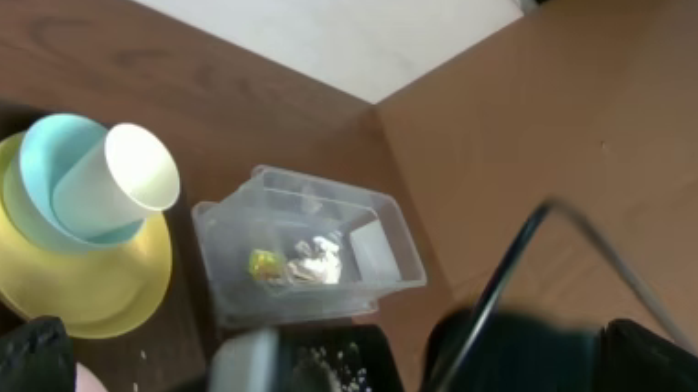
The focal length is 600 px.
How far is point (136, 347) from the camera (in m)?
0.499
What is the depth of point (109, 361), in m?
0.471
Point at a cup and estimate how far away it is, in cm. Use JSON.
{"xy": [116, 187], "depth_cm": 44.8}
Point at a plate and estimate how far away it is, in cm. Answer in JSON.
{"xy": [99, 288], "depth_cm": 49.3}
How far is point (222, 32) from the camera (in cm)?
86.7
